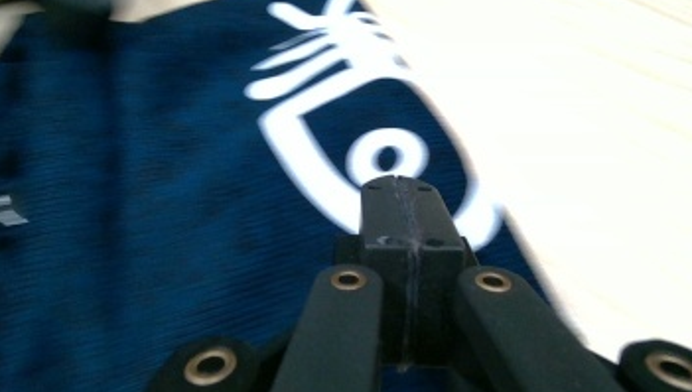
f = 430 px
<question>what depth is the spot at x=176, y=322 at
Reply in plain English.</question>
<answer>The depth is 14.9 centimetres.</answer>
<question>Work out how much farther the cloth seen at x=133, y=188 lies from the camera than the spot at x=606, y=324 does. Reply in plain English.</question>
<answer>Looks like 3.6 centimetres.</answer>
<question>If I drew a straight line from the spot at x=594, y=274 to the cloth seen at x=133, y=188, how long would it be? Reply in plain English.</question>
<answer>The distance is about 18.9 centimetres.</answer>
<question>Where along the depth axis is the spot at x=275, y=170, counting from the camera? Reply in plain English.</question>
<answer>It's about 18.7 centimetres away.</answer>
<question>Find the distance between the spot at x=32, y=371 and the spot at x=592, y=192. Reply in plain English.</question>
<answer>Around 21.2 centimetres.</answer>
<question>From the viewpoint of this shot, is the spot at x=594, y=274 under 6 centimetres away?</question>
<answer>nope</answer>
